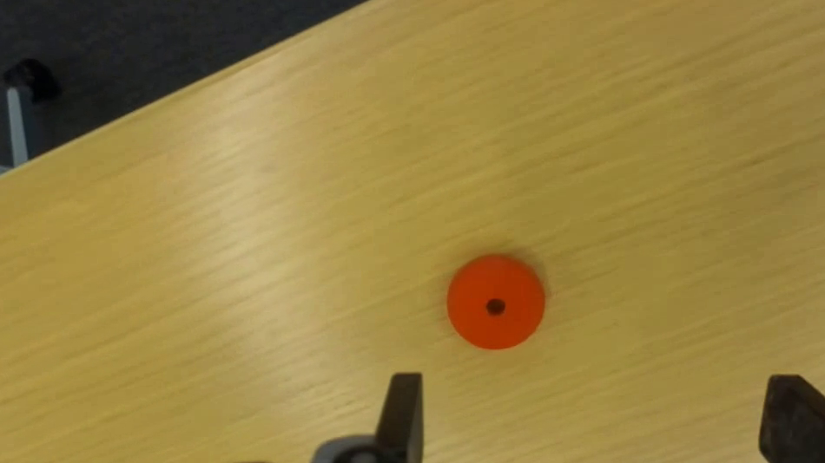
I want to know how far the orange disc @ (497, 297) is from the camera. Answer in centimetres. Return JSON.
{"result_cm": 23.9}
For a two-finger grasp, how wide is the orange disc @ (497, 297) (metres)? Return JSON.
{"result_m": 0.036}
